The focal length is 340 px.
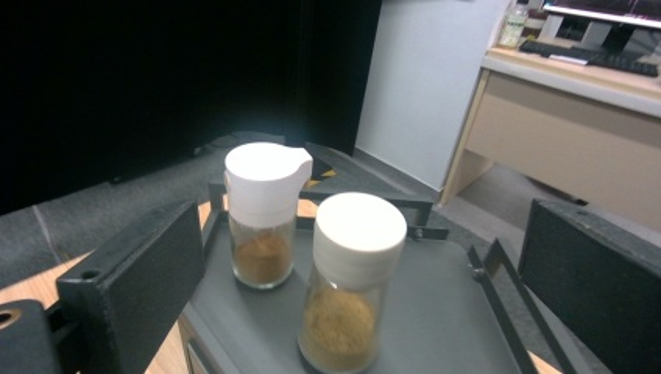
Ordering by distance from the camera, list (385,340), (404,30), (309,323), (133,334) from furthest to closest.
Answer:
(404,30)
(385,340)
(309,323)
(133,334)

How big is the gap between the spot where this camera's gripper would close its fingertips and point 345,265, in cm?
10.0

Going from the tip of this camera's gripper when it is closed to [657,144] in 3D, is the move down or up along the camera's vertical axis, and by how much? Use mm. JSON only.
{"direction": "up", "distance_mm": 132}

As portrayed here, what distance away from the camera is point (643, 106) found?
960 millimetres

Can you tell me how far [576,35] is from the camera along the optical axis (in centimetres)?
141.4

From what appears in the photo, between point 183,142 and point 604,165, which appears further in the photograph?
point 183,142

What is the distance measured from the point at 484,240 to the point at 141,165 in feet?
5.129

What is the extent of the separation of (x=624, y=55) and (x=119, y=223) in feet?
6.748

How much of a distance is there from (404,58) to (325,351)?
4.818 ft

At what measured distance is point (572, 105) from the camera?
1096 mm

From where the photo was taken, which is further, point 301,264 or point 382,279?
point 301,264

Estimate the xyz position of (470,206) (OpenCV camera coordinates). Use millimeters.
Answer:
(712, 98, 1722)

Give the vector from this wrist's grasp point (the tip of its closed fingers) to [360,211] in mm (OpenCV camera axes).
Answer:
(12, 9, 112)

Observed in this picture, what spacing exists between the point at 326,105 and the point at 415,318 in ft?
5.038

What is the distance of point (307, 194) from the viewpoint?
0.438 m

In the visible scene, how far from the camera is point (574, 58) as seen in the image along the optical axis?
1163 millimetres

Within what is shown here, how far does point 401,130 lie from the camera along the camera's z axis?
166.2cm

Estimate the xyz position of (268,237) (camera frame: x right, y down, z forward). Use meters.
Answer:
(-0.052, 0.043, 0.288)

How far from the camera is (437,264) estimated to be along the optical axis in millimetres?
369

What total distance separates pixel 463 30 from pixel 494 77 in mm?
214

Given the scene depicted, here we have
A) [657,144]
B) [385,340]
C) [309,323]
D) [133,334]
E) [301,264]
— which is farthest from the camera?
[657,144]

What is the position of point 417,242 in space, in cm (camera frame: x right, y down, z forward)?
(10.1, 6.4, 39.3)

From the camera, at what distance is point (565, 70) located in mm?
1083

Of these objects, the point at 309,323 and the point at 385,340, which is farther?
the point at 385,340

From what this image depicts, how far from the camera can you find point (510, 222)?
5.369ft

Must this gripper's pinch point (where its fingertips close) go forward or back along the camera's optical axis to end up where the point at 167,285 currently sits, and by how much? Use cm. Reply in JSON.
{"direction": "back", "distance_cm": 3.5}

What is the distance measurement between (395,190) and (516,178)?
81.6 cm
